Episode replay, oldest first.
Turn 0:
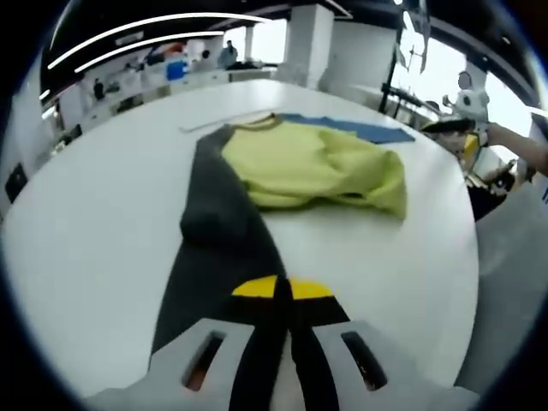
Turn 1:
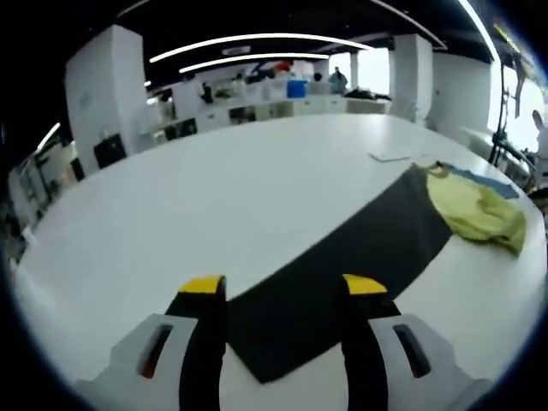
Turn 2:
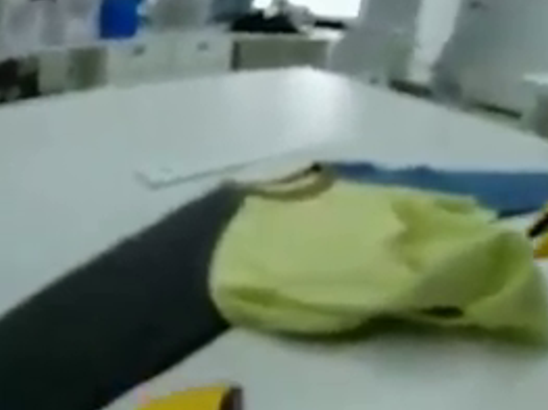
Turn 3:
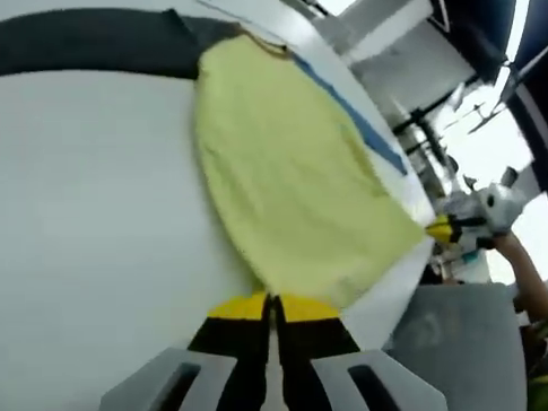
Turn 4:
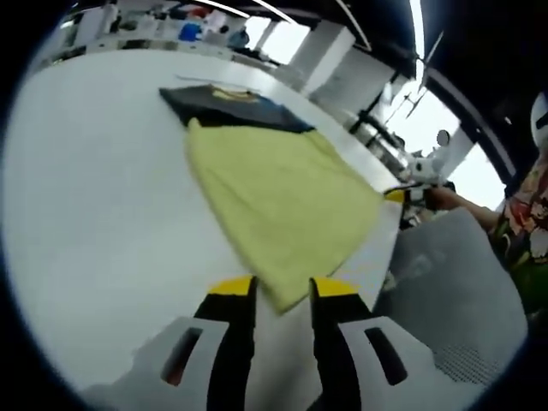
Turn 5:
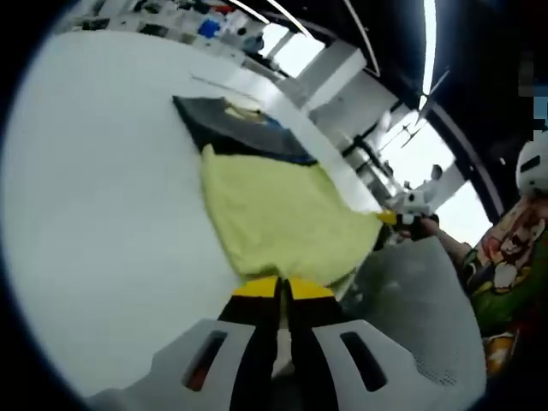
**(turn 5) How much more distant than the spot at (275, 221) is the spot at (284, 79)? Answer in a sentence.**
Relative to the camera, the spot at (284, 79) is deeper than the spot at (275, 221) by 216.8 cm.

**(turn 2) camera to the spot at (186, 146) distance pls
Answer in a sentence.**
The camera is separated from the spot at (186, 146) by 60.7 cm.

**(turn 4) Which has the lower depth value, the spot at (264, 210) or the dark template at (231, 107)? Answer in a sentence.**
Comparing how far the spot at (264, 210) and the dark template at (231, 107) are from the camera, the nearer is the spot at (264, 210).

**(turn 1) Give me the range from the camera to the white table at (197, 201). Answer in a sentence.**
The distance from the camera to the white table at (197, 201) is 29.7 cm.

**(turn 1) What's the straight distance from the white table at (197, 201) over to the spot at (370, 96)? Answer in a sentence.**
The straight-line distance between the white table at (197, 201) and the spot at (370, 96) is 296.3 cm.

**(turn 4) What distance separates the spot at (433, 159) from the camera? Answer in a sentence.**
In camera coordinates, the spot at (433, 159) has a depth of 32.5 cm.

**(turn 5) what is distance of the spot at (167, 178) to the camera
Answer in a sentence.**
The range from the camera to the spot at (167, 178) is 16.4 cm.

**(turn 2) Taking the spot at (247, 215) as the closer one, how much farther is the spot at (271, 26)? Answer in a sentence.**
Measured from the camera, the spot at (271, 26) sits behind the spot at (247, 215) by 242.9 cm.

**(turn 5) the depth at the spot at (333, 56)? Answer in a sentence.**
In camera coordinates, the spot at (333, 56) has a depth of 335.8 cm.

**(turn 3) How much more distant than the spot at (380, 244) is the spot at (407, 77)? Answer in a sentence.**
The extra depth of the spot at (407, 77) over the spot at (380, 244) is 338.8 cm.

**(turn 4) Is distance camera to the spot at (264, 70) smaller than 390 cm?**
Yes

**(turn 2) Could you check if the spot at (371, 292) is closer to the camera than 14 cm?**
No

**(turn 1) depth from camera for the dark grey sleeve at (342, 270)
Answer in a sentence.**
The camera sees the dark grey sleeve at (342, 270) at a depth of 17.1 cm.

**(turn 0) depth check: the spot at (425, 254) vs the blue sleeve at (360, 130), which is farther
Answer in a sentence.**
Of the spot at (425, 254) and the blue sleeve at (360, 130), the one farther from the camera is the blue sleeve at (360, 130).

